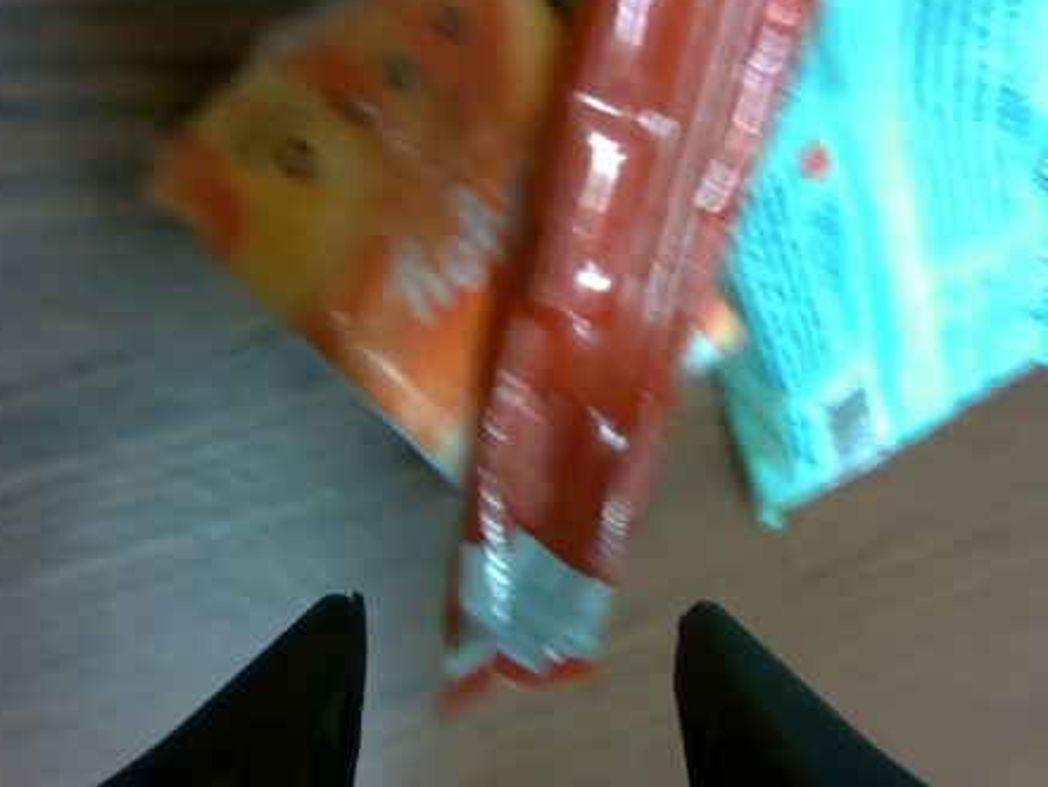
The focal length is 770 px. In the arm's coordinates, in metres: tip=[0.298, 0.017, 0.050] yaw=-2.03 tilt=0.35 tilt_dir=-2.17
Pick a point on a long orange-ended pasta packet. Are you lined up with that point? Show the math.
Long orange-ended pasta packet: at (695, 1)
Going straight down, the gripper lands at: (473, 522)
Offset right in the image ≈ 0.028 m
Offset up in the image ≈ 0.070 m
Image right, in the arm's axes = (cos(yaw), sin(yaw)) = (cos(-2.03), sin(-2.03)) = (-0.443, -0.896)
Image up, in the arm's axes = (-sin(yaw), cos(yaw)) = (0.896, -0.443)
Move = offset right × image right + offset up × image up = 0.028 × (-0.443, -0.896) + 0.070 × (0.896, -0.443) = (0.050, -0.056) m
New position = tip + move = (0.298, 0.017) + (0.050, -0.056) = (0.348, -0.039) m
Length of the move = √(0.050² + (-0.056)²) = 0.075 m
Lined up (within 0.02 m)? 0.075 ≥ 0.02, so no
